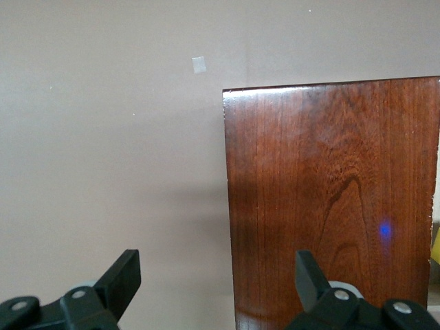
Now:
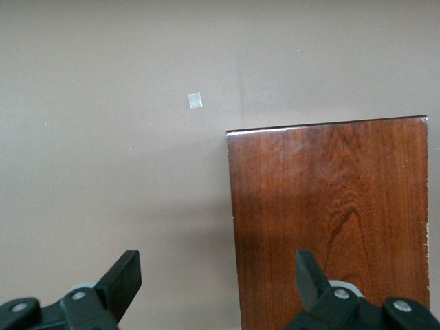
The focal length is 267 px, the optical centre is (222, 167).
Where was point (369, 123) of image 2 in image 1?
[377, 83]
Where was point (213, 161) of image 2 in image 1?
[216, 129]
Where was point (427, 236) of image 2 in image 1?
[432, 207]
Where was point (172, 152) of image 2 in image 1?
[175, 119]
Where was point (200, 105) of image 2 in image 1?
[204, 70]
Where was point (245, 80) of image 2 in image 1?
[252, 43]
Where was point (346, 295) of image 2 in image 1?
on the gripper
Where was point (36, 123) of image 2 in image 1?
[41, 87]
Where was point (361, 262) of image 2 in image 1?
[360, 231]
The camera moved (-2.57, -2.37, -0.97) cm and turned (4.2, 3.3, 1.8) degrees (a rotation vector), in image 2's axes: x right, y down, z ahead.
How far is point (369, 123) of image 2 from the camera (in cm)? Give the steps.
Match in image 1: (377, 83)
Lens distortion: small
With the camera's turn undone = (377, 83) rotated by (-4.2, -3.3, -1.8) degrees = (352, 102)
Shift in y = 102 - 123 = -21 px
Pixels from centre = 102 - 167 = -65 px
Depth = (focal length * move down - pixels from centre * move ahead) / shift = (267 * (-2.37) - (-65) * (-0.97)) / (-21) = (-632.79 - 63.05) / (-21) = -695.84 / (-21) = 33.1 cm
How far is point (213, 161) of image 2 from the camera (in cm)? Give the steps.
Match in image 1: (216, 129)
Lens distortion: small
With the camera's turn undone = (216, 129) rotated by (-4.2, -3.3, -1.8) degrees = (200, 149)
Shift in x = 200 - 213 = -13 px
Pixels from centre = 200 - 222 = -22 px
Depth = (focal length * move right - pixels from centre * move ahead) / shift = (267 * (-2.57) - (-22) * (-0.97)) / (-13) = (-686.19 - 21.34) / (-13) = -707.53 / (-13) = 54.4 cm
